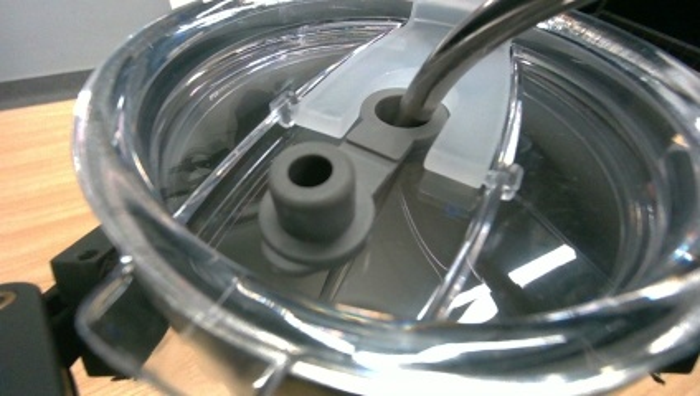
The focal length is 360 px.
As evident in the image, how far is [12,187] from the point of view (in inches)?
10.59

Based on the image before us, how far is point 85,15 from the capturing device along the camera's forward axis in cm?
128.4

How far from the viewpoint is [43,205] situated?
10.19 inches

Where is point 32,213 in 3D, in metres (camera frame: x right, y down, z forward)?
(-0.226, 0.011, 0.253)

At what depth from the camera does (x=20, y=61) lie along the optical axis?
1.27m

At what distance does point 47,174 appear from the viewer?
0.28 m

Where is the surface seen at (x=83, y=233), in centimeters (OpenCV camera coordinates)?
(-18.2, 2.4, 24.3)

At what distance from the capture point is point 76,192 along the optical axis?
268mm

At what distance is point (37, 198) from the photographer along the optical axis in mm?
262

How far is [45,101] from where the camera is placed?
135.6 cm

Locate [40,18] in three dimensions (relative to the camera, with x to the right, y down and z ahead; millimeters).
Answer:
(-1062, -616, 1223)

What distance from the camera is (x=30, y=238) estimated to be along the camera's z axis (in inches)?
9.41
